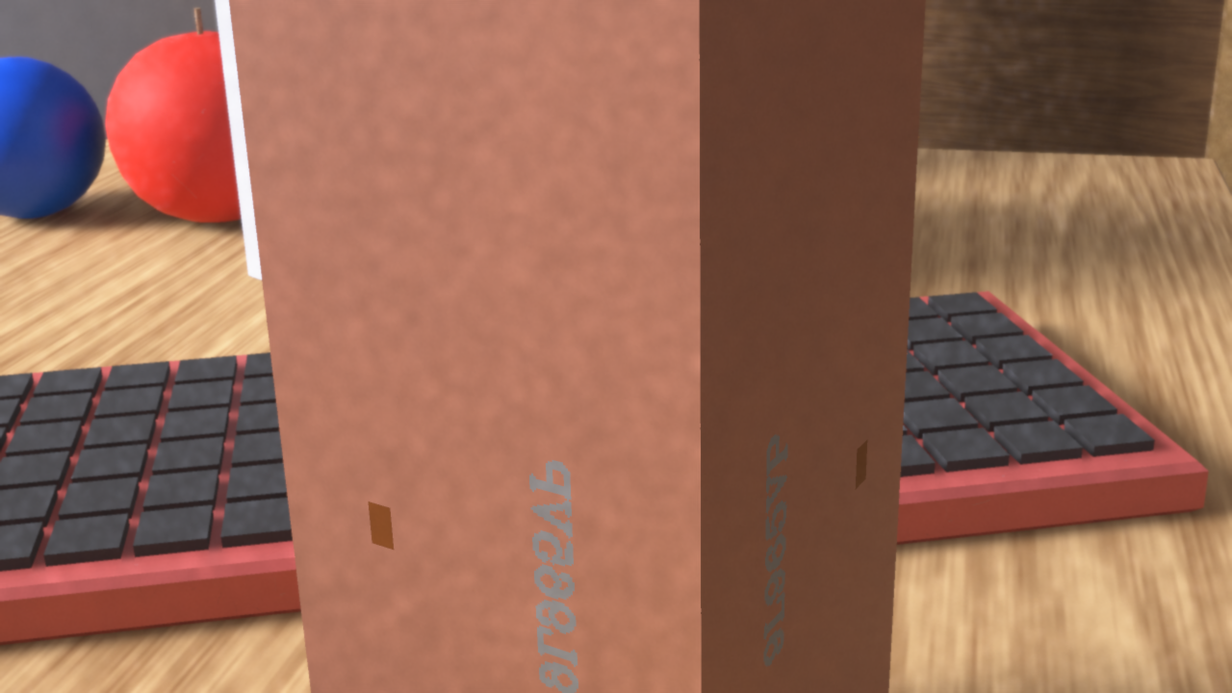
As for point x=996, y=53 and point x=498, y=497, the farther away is point x=996, y=53.
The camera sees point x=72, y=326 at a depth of 51cm.
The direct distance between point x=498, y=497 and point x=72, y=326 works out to 36cm.
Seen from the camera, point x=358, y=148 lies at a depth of 19cm.
